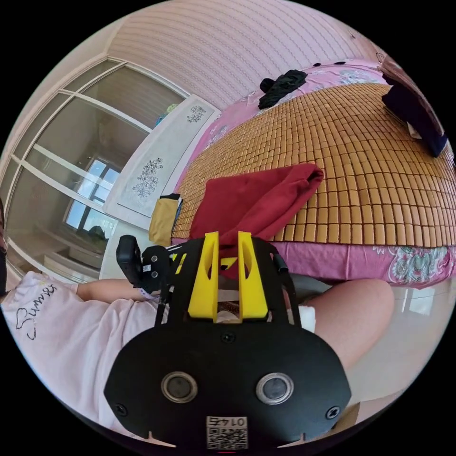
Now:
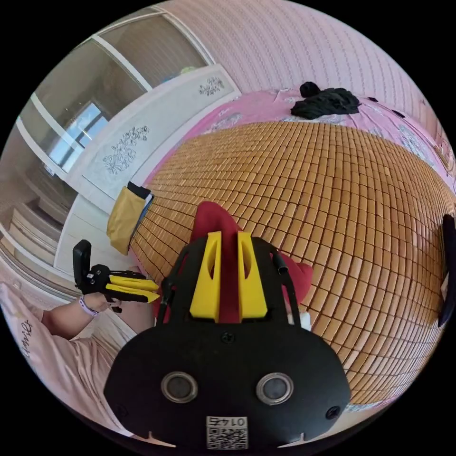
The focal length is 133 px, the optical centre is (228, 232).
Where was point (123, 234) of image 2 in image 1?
[165, 230]
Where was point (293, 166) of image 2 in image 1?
[267, 136]
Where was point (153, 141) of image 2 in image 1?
[168, 167]
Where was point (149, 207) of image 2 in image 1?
[181, 206]
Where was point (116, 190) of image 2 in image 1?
[149, 208]
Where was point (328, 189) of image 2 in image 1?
[289, 134]
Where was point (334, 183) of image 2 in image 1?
[292, 130]
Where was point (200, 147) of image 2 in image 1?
[207, 157]
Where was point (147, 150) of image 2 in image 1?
[165, 174]
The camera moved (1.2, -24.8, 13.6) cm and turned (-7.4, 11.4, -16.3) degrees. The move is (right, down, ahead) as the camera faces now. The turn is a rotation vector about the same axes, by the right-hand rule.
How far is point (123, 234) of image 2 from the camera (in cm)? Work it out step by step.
Match in image 1: (165, 230)
Lens distortion: too large to triangulate
Estimated depth ≈ 55.0 cm
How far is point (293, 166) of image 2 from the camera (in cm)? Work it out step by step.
Match in image 1: (267, 136)
Lens distortion: too large to triangulate
Estimated depth ≈ 33.7 cm
